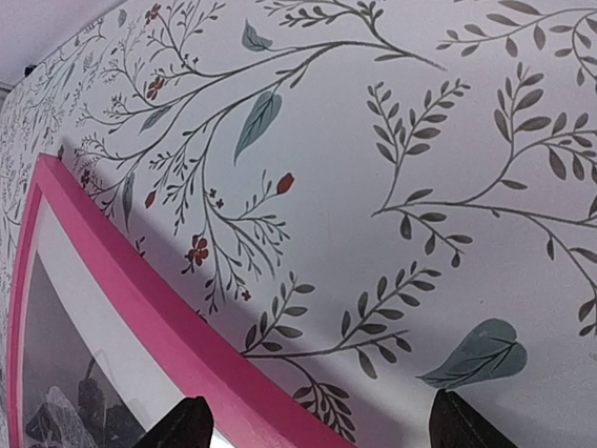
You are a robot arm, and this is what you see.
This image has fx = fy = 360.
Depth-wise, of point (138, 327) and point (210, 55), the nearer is point (138, 327).
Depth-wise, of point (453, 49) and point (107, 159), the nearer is point (453, 49).
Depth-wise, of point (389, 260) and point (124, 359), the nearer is point (389, 260).
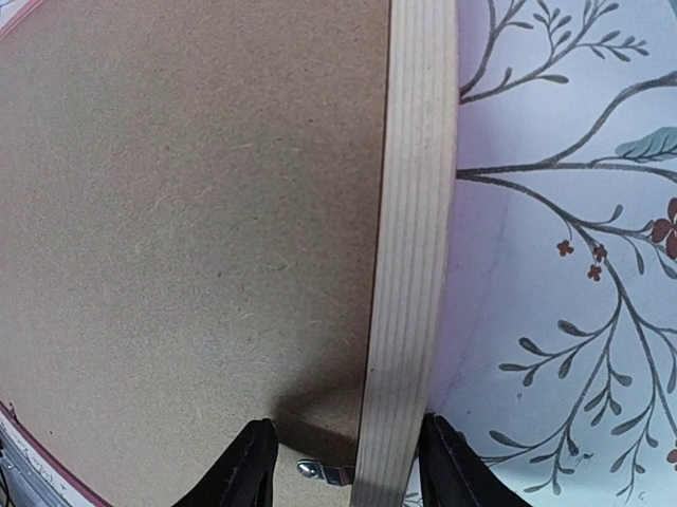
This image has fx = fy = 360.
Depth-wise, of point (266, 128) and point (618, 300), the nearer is point (618, 300).
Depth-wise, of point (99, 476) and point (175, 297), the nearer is point (175, 297).
